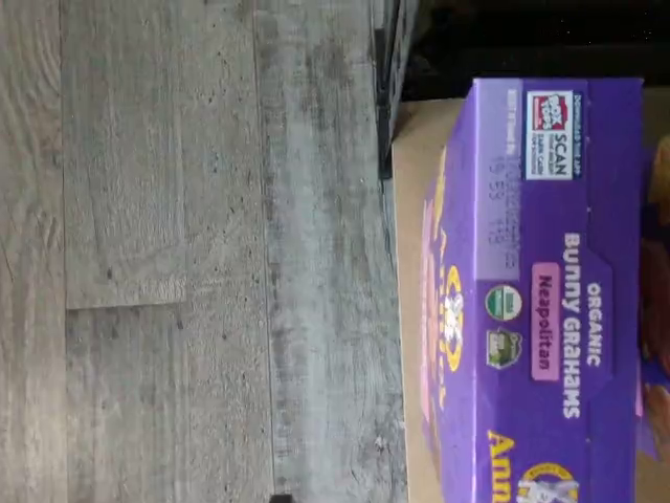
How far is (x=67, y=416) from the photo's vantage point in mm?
439

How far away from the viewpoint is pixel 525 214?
0.574 ft

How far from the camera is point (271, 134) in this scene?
458 millimetres

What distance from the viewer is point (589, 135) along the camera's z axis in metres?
0.176

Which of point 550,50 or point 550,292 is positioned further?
point 550,50

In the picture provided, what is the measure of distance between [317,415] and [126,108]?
0.259 meters

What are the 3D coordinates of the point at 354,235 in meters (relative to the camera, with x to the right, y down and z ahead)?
(0.007, -0.020, 0.452)

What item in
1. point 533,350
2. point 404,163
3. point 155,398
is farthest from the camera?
point 155,398

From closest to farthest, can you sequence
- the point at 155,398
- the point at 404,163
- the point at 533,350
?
the point at 533,350, the point at 404,163, the point at 155,398

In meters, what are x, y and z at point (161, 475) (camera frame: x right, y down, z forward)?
(-0.125, 0.145, 0.436)

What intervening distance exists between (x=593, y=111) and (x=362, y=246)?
282 mm

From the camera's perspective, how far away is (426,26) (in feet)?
1.062

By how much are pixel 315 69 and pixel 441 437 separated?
31.1cm

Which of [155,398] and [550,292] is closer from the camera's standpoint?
[550,292]

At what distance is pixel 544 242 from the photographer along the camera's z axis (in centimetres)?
17.4

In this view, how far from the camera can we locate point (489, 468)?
0.562ft

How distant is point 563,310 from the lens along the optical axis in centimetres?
17.2

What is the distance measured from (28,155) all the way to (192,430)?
0.228 metres

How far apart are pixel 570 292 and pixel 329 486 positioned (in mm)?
309

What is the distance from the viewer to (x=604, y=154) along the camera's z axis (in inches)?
6.89

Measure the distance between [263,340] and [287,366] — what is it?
0.082ft

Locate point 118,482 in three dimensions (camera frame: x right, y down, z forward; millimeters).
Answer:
(-154, 150, 435)

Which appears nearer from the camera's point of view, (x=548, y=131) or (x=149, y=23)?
(x=548, y=131)
